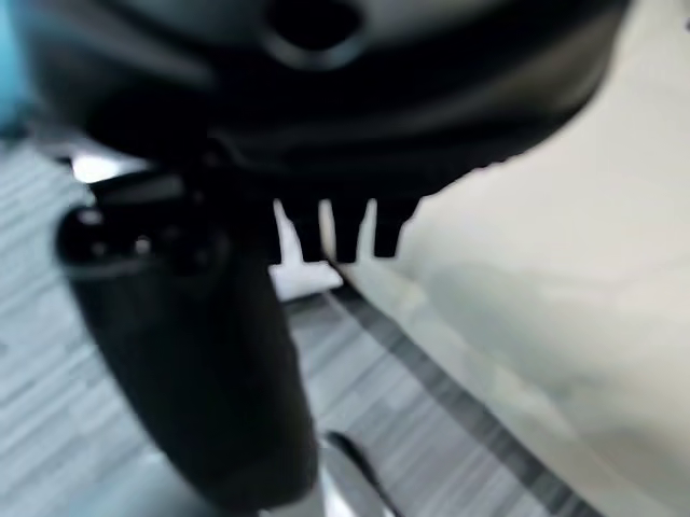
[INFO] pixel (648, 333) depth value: 237 mm
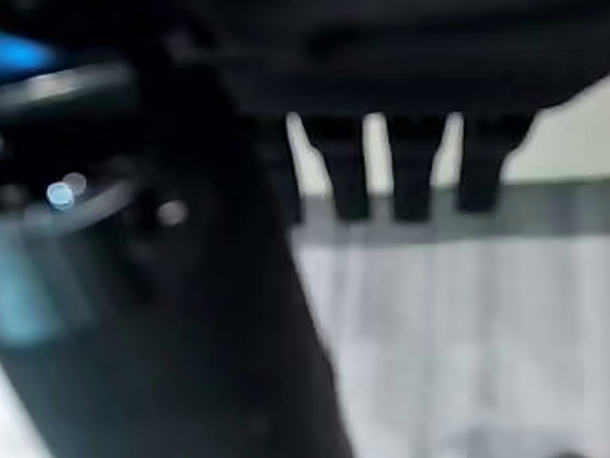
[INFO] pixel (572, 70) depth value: 60 mm
